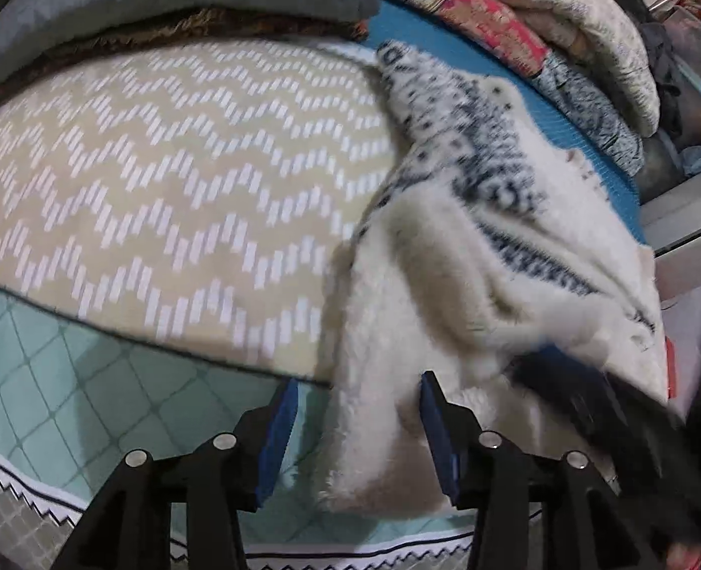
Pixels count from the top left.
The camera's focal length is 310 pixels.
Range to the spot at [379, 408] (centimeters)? about 11.4 cm
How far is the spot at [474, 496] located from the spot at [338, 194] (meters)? about 0.158 m
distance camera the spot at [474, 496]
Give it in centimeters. about 5.9 cm
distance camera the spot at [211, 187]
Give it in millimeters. about 143 mm
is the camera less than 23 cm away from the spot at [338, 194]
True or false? true
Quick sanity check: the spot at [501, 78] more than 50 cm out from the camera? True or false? false
